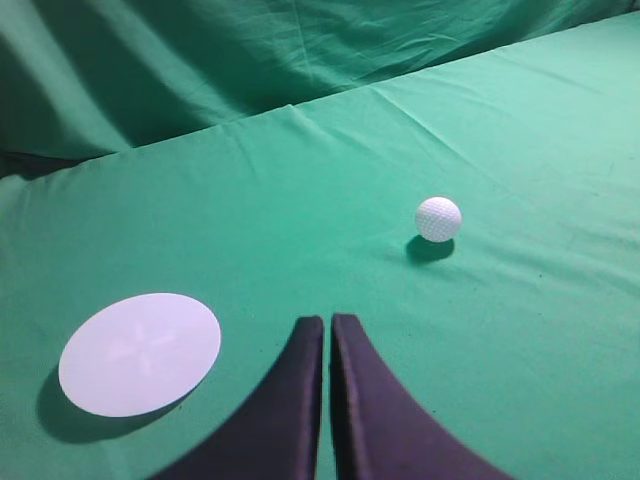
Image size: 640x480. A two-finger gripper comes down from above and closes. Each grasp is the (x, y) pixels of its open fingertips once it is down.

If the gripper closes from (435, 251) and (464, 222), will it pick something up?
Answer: Yes

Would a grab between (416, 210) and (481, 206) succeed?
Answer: No

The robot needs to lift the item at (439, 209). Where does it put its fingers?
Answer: [[404, 232], [473, 232]]

